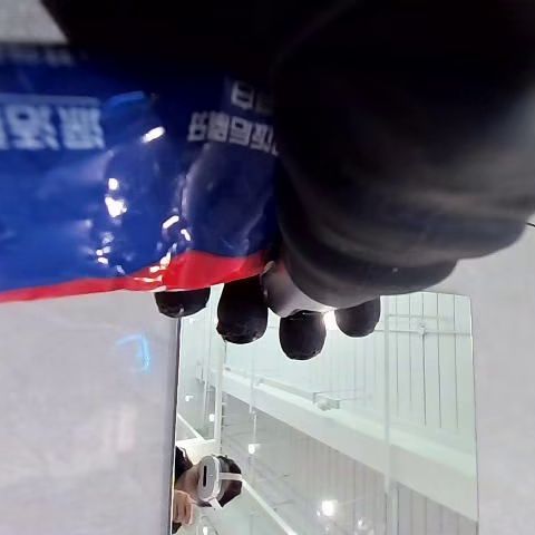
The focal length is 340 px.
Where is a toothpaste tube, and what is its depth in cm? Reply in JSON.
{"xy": [85, 177], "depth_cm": 6.4}
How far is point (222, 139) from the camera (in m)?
0.073
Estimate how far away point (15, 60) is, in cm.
5.3
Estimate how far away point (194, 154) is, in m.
0.073
